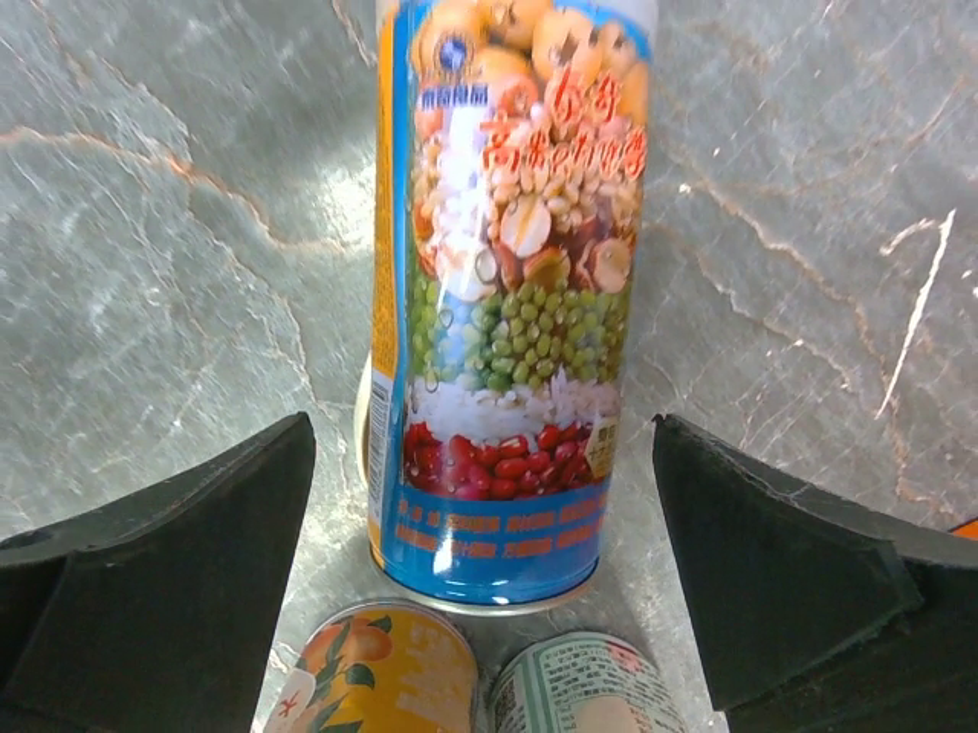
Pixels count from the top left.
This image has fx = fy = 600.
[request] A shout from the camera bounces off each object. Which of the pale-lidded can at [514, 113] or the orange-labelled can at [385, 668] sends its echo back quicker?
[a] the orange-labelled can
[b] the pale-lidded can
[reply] b
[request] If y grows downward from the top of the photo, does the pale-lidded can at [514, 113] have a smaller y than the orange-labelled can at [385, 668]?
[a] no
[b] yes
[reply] b
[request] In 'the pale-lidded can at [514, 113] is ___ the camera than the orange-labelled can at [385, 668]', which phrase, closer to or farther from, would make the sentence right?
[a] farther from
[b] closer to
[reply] b
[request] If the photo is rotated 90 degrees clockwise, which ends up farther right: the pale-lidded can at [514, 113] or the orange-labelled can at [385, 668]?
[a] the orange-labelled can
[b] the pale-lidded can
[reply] b
